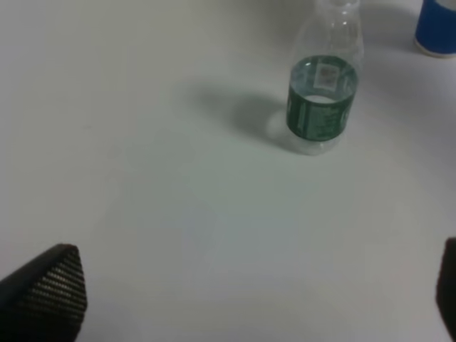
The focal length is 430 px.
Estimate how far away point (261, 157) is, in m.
0.417
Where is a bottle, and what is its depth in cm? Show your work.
Pixel: (328, 55)
Endpoints: (291, 71), (358, 81)
Size in the image = √((358 − 291)² + (81 − 71)²) = 68 px
Actual size ≈ 5.5 cm
Depth = focal length × actual size / size in the image = 430 × 5.5 / 68 = 34.8 cm
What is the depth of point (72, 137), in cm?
43.6
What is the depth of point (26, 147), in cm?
42.9
